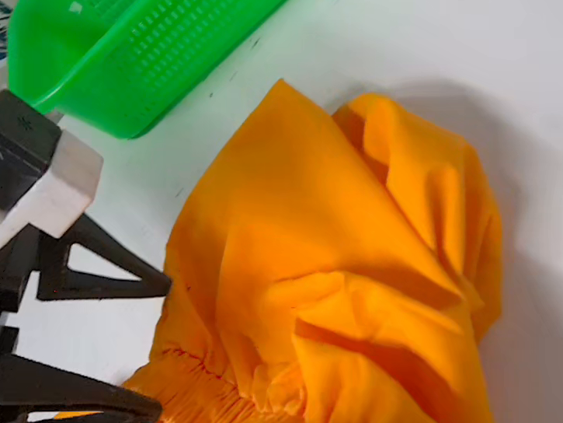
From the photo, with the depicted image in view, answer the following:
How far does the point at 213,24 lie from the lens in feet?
1.633

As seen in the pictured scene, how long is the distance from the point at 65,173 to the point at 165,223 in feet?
0.819

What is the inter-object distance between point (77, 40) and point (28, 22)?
0.056 metres

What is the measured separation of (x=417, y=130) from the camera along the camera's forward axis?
0.911ft

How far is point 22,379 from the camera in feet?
0.767

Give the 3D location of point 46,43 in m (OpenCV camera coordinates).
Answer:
(-0.251, -0.169, 0.617)

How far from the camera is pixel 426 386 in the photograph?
0.713ft

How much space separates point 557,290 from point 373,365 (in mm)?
106

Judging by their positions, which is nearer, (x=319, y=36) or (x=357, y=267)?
(x=357, y=267)

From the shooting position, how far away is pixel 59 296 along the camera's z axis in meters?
0.330

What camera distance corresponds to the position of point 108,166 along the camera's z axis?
0.565m

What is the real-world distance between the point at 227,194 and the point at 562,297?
0.203m

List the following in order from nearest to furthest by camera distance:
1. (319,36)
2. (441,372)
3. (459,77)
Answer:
(441,372) → (459,77) → (319,36)

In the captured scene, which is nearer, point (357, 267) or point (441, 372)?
point (441, 372)

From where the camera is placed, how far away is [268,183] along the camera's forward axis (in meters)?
0.321

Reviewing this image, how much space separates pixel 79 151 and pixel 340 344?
0.457ft

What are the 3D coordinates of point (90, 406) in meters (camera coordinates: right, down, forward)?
(-0.088, 0.087, 0.252)

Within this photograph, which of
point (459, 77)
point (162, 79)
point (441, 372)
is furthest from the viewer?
point (162, 79)

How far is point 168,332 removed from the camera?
321 millimetres

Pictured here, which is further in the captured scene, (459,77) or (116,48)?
(116,48)

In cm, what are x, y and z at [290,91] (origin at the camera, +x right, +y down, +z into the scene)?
(0.8, -7.4, 35.8)

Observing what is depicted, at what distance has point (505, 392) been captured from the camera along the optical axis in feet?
0.794

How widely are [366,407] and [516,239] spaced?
128mm
